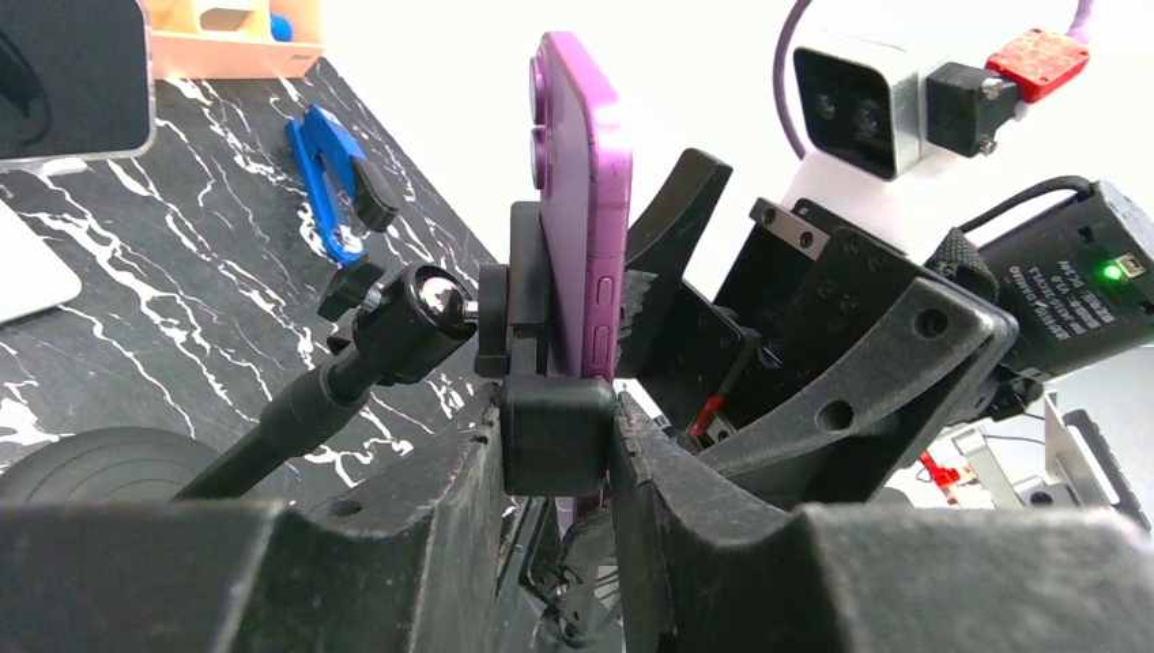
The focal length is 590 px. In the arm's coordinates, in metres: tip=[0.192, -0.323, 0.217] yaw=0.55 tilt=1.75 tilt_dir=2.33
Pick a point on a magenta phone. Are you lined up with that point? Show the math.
Magenta phone: at (583, 150)
Spot straight below the gripper: below the picture
Gap right in the picture ≈ -0.047 m
Gap up in the picture ≈ -0.003 m
Picture right, in the arm's axes = (cos(yaw), sin(yaw)) = (cos(0.55), sin(0.55)) = (0.853, 0.523)
Picture up, in the arm's axes = (-sin(yaw), cos(yaw)) = (-0.523, 0.853)
Move = gap right × picture right + gap up × picture up = -0.047 × (0.853, 0.523) + (-0.003) × (-0.523, 0.853) = (-0.039, -0.027) m
Target = tip + move = (0.192, -0.323) + (-0.039, -0.027) = (0.153, -0.350) m
Distance to move = √((-0.039)² + (-0.027)²) = 0.047 m
Lined up (within 0.02 m)? 0.047 ≥ 0.02, so no
